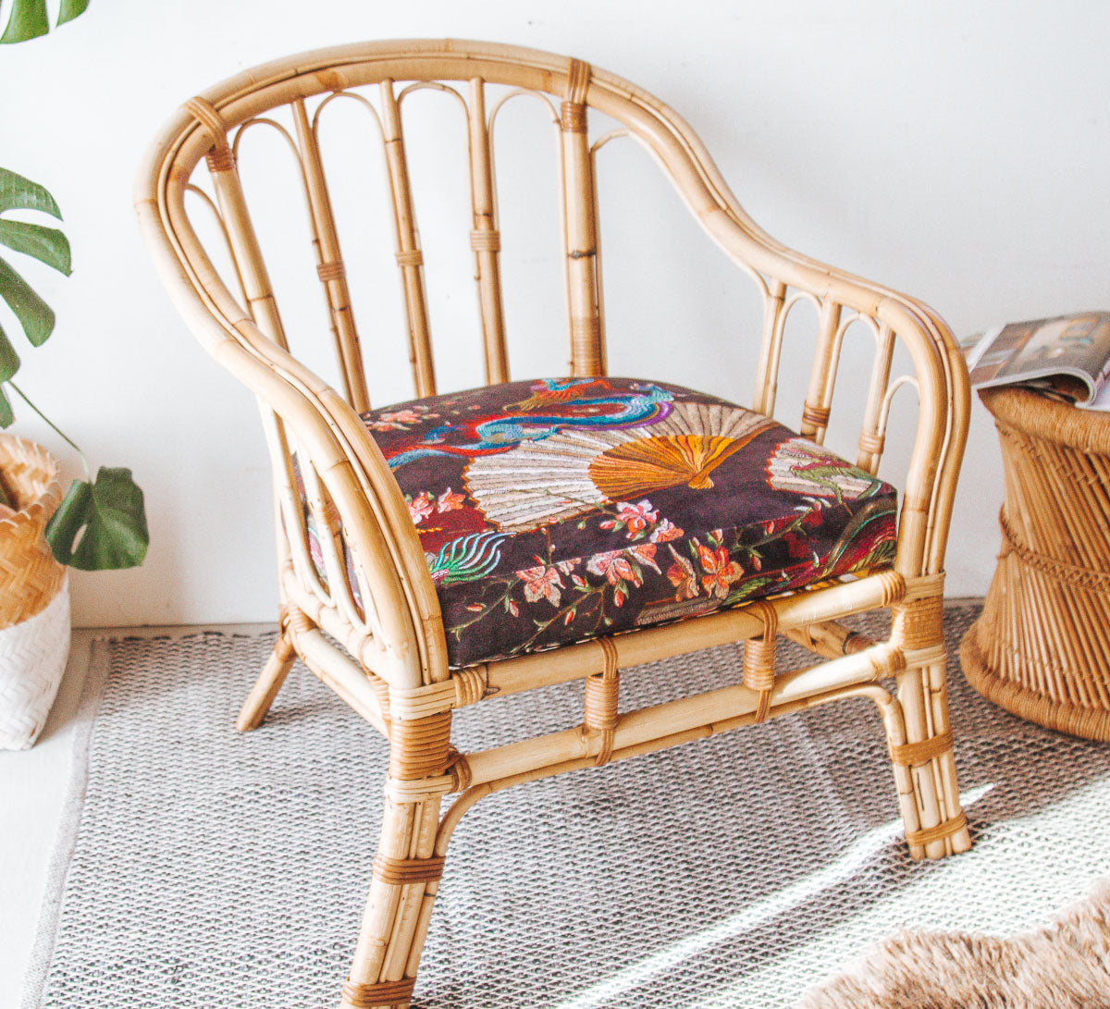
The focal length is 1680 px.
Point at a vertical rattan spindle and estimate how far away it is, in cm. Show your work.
Pixel: (579, 227)
Opposite edges: (573, 60), (586, 373)
Size in the image = √((586 − 573)² + (373 − 60)²) = 313 px
True size ≈ 34.4 cm
Depth = focal length × true size ÷ size in the image = 1680 × 34.4 ÷ 313 = 184.6 cm
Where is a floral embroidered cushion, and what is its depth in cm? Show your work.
Pixel: (617, 506)
Opposite edges: (409, 502), (893, 515)
Size in the image = √((893 − 409)² + (515 − 502)²) = 484 px
True size ≈ 43.9 cm
Depth = focal length × true size ÷ size in the image = 1680 × 43.9 ÷ 484 = 152.4 cm
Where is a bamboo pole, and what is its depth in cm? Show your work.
Pixel: (407, 244)
Opposite edges: (385, 80), (427, 395)
Size in the image = √((427 − 385)² + (395 − 80)²) = 318 px
True size ≈ 34.2 cm
Depth = focal length × true size ÷ size in the image = 1680 × 34.2 ÷ 318 = 180.7 cm
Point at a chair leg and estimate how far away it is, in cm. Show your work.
Pixel: (927, 736)
Opposite edges: (916, 600), (936, 855)
Size in the image = √((936 − 916)² + (855 − 600)²) = 256 px
True size ≈ 25.3 cm
Depth = focal length × true size ÷ size in the image = 1680 × 25.3 ÷ 256 = 166.0 cm
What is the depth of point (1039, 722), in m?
1.91
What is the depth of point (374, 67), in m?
1.74
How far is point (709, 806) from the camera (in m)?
1.80
